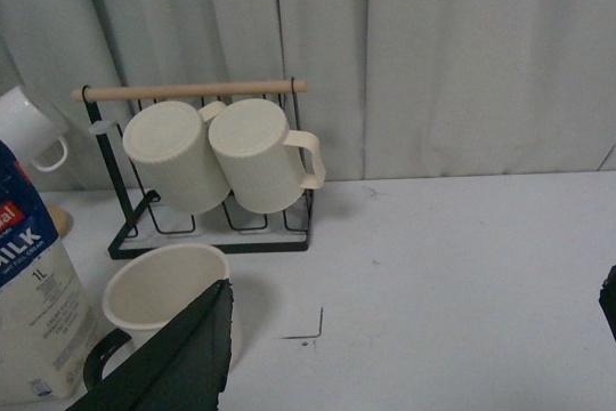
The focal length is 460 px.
fingertip approach offset of the cup @ (x=253, y=140): 11.8 in.
the cup @ (x=253, y=140) L-R distance from jaws: Left 4.2 in.
